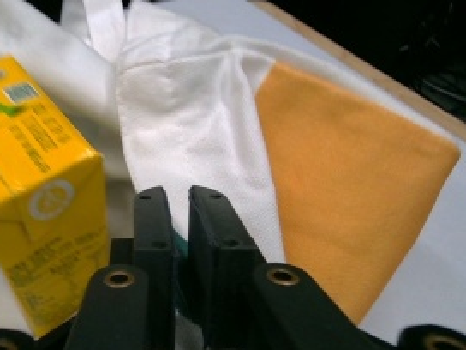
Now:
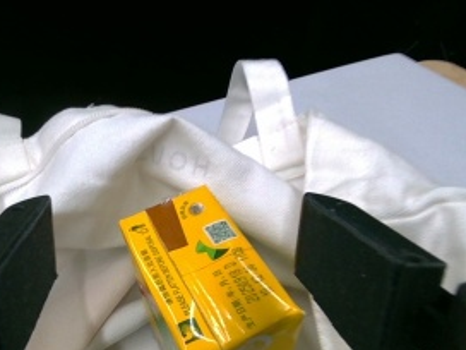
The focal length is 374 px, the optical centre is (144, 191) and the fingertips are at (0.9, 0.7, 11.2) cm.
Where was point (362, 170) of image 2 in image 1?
[171, 28]
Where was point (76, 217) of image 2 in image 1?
out of view
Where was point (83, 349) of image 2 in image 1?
out of view
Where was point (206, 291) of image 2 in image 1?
out of view
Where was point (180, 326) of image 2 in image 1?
out of view
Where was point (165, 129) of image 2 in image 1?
out of view
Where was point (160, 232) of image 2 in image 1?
out of view
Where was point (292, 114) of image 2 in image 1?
[121, 16]
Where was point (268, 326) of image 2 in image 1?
[64, 170]
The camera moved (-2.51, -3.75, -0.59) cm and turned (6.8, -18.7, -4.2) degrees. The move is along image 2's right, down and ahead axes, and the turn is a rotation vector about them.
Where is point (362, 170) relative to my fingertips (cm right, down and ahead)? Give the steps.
Same point in image 1: (171, 28)
Lens distortion: small
Without the rotation = (171, 28) rotated by (-6.8, 18.7, 4.2) degrees = (308, 75)
Disparity in y = 75 − 170 = -95 px
Pixels from centre = 75 − 191 = -116 px
Depth = (focal length × move down − pixels from centre × move ahead) ÷ disparity = (374 × (-3.75) − (-116) × (-0.59)) ÷ (-95) = (-1402.5 − 68.44) ÷ (-95) = -1470.94 ÷ (-95) = 15.5 cm
Right of the camera = (x − centre x) × depth ÷ focal length = (362 − 144) × 15.5 ÷ 374 = 9.0 cm
Down from the camera = (y − centre y) × depth ÷ focal length = (170 − 191) × 15.5 ÷ 374 = -0.9 cm
Offset = (right, down, depth) − fingertips = (9.0, -0.9, 15.5) − (0.9, 0.7, 11.2) = (8.1, -1.6, 4.3) cm
Would closing now pinch that exact spot? no
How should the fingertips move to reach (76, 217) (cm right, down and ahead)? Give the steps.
Same point in image 1: out of view, so can't triangulate
Depth by eye ≈ 17.9 cm
Right of the camera = (x − centre x) × depth ÷ focal length = (76 − 144) × 17.9 ÷ 374 = -3.3 cm
Down from the camera = (y − centre y) × depth ÷ focal length = (217 − 191) × 17.9 ÷ 374 = 1.2 cm
Offset = (right, down, depth) − fingertips = (-3.3, 1.2, 17.9) − (0.9, 0.7, 11.2) = (-4.2, 0.5, 6.7) cm
Would closing now pinch that exact spot? no
